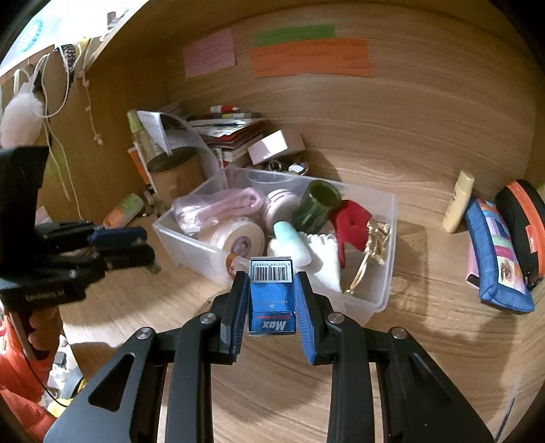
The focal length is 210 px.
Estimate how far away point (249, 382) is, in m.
0.154
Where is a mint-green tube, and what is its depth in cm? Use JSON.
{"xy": [290, 242], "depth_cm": 20.7}
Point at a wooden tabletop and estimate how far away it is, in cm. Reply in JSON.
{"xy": [426, 341], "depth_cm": 14.8}
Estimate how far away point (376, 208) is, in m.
0.243
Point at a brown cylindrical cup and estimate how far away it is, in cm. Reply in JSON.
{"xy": [177, 177], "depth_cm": 29.9}
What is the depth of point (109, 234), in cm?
14.9
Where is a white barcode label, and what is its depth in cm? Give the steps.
Position in the image: (271, 274)
Edges: (250, 271), (291, 271)
Span in the image = 291 - 250 = 41 px
Physical span ≈ 2.4 cm
Depth = focal length · physical span / span in the image = 210 · 2.4 / 41 = 12.3 cm
